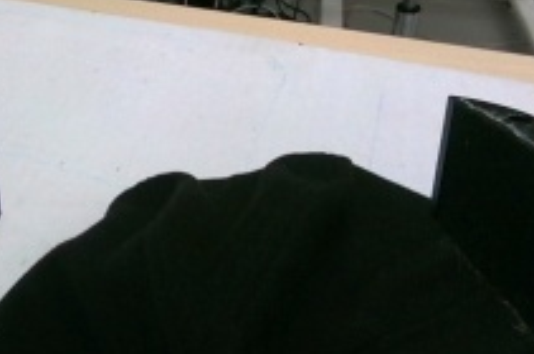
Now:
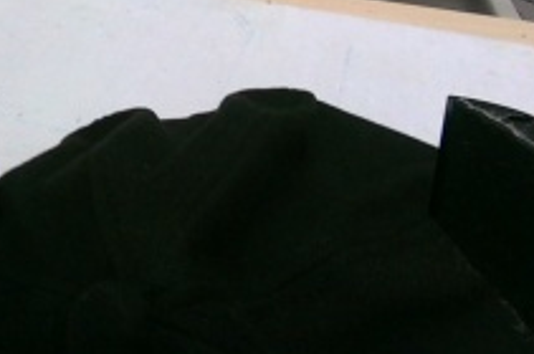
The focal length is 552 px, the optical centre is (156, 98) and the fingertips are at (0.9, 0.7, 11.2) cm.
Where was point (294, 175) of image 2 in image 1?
[336, 253]
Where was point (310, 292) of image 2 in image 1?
out of view
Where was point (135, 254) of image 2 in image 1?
[193, 349]
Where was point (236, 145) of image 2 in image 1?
[281, 230]
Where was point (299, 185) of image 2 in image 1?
[341, 263]
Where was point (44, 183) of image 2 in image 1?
[102, 266]
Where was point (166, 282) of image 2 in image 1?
out of view
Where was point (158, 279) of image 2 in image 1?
out of view
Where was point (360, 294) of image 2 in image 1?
out of view
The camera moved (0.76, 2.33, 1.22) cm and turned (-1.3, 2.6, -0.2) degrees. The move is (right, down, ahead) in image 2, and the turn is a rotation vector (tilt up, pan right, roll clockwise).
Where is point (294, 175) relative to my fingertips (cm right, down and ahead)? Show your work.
Same point in image 1: (336, 253)
Lens distortion: small
Corrected for the turn = (336, 253) rotated by (1.3, -2.6, 0.2) degrees = (307, 238)
Disparity in y = 238 - 175 = 63 px
Pixels from centre = 238 - 98 = 140 px
Depth = (focal length · move down - pixels from centre · move ahead) / disparity = (552 · 2.33 - 140 · 1.22) / 63 = (1286.16 - 170.8) / 63 = 1115.36 / 63 = 17.7 cm
Right of the camera = (x - centre x) · depth / focal length = (294 - 156) · 17.7 / 552 = 4.4 cm
Down from the camera = (y - centre y) · depth / focal length = (175 - 98) · 17.7 / 552 = 2.5 cm
From the fingertips = (right, down, depth) - fingertips = (4.4, 2.5, 17.7) - (0.9, 0.7, 11.2) = (3.5, 1.8, 6.5) cm
Would closing now pinch that exact spot? no
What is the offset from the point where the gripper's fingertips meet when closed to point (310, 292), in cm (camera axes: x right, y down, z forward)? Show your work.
Same point in image 1: out of view, so can't triangulate
Estimated depth ≈ 14.7 cm
Right of the camera = (x - centre x) · depth / focal length = (310 - 156) · 14.7 / 552 = 4.1 cm
Down from the camera = (y - centre y) · depth / focal length = (292 - 98) · 14.7 / 552 = 5.2 cm
From the fingertips = (right, down, depth) - fingertips = (4.1, 5.2, 14.7) - (0.9, 0.7, 11.2) = (3.2, 4.5, 3.5) cm
Would closing now pinch that exact spot? no
